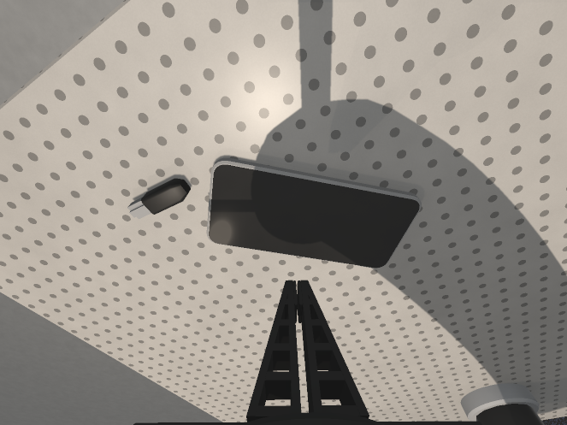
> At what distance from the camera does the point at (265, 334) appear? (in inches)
Around 11.5in
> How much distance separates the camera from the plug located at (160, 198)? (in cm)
Around 17.5cm
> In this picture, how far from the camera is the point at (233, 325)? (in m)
Around 0.282m
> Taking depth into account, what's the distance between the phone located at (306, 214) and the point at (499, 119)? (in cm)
Around 13.4cm
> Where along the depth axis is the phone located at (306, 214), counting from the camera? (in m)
Around 0.191m
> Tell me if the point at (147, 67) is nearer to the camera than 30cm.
Yep
